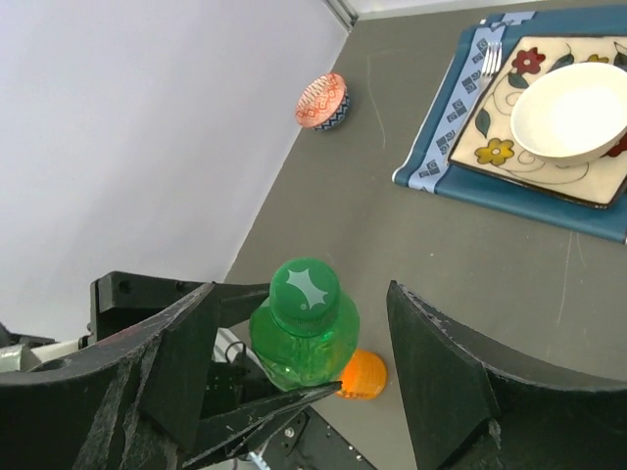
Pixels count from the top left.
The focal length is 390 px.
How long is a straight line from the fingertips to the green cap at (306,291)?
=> roughly 0.4 centimeters
